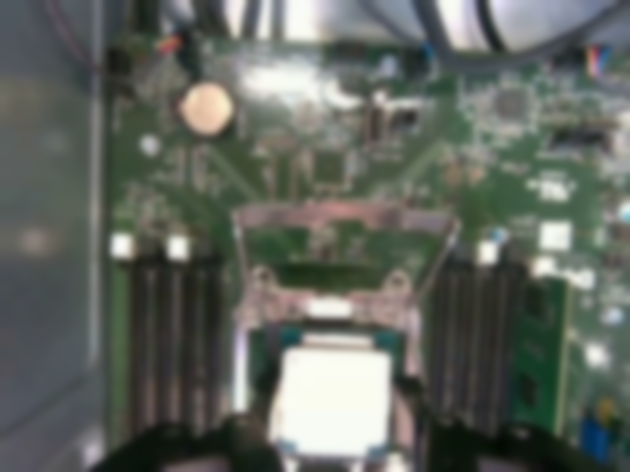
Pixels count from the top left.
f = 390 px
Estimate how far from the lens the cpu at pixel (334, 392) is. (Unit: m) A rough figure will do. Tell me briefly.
Estimated at 0.14 m.
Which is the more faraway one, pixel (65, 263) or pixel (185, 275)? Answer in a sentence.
Pixel (185, 275) is more distant.
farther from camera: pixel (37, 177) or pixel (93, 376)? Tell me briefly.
Farther: pixel (93, 376)
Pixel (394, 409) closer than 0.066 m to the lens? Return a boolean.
False
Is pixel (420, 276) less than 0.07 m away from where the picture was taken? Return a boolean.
False
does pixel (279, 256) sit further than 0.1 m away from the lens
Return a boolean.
True
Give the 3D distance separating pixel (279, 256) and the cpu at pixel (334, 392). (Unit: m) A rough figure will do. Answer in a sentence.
My estimate is 0.06 m.
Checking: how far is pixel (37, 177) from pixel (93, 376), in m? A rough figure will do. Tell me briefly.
Close to 0.08 m.
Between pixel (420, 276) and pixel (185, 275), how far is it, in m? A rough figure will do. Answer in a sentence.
My estimate is 0.10 m.
